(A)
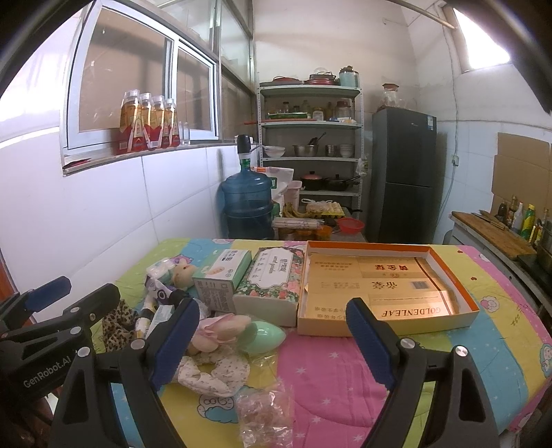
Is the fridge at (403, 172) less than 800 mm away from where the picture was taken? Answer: No
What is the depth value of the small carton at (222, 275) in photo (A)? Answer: About 290 mm.
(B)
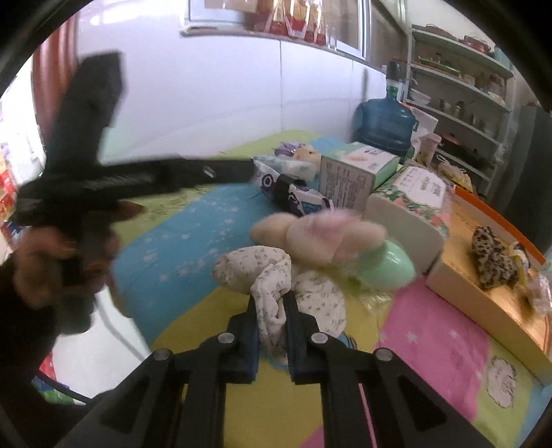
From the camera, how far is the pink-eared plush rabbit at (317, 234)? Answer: That's 136 mm.
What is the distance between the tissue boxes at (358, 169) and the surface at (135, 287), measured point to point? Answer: Just about 249 mm.
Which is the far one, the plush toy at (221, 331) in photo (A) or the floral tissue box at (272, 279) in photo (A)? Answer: Looks like the floral tissue box.
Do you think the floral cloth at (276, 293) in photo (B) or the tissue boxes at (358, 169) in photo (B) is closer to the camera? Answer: The floral cloth is closest.
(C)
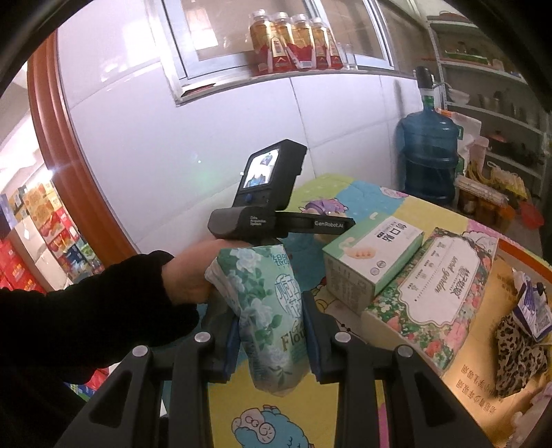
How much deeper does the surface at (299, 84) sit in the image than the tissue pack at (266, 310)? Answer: That's about 310 mm.
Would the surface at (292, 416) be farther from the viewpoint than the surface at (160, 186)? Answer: No
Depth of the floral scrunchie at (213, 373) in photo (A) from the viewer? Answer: Approximately 199 mm.
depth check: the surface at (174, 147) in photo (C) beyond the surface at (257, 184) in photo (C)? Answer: Yes
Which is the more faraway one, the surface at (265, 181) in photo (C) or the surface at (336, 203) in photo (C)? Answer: The surface at (336, 203) in photo (C) is the farther one.
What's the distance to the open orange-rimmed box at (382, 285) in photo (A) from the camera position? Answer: 336 mm, roughly.
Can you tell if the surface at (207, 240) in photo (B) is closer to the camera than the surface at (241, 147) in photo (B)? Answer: Yes
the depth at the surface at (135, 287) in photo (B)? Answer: 170 mm.
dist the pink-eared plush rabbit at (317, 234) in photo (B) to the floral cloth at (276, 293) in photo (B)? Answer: They're about 50 mm apart.
